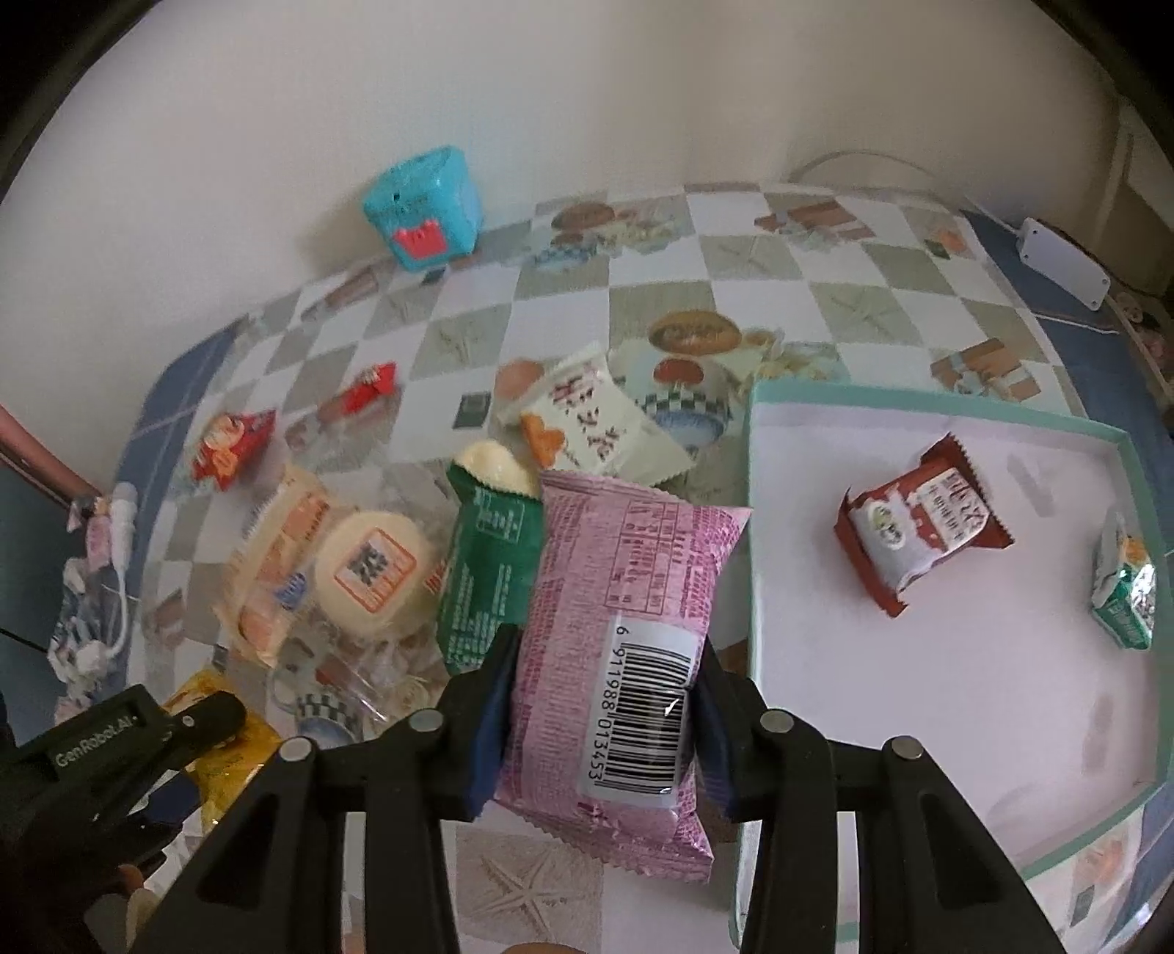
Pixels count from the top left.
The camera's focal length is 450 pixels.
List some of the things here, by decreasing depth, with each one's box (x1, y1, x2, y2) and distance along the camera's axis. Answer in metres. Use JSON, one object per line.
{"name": "blue cube box", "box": [362, 147, 482, 271], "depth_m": 0.273}
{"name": "red wrapped candy", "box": [340, 363, 396, 415], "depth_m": 0.259}
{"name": "red wrapped candy", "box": [192, 409, 277, 491], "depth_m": 0.245}
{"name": "brown snack package", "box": [214, 466, 355, 666], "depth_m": 0.182}
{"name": "green snack package", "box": [437, 464, 544, 674], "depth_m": 0.170}
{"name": "brown snack package", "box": [834, 434, 1014, 618], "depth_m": 0.151}

